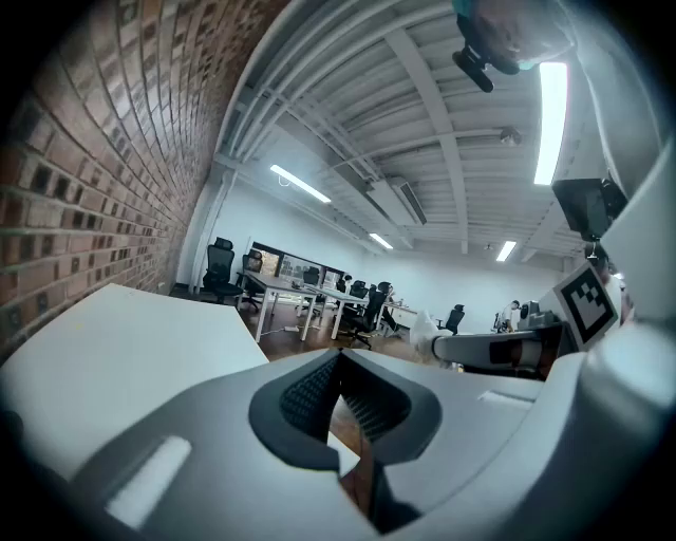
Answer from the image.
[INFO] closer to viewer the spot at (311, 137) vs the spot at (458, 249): spot at (311, 137)
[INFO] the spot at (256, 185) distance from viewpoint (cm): 271
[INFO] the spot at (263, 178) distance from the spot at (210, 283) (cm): 215
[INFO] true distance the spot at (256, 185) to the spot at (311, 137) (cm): 151
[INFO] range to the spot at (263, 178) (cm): 265
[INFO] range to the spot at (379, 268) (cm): 517
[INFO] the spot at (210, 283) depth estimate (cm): 197
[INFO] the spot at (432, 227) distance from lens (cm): 370
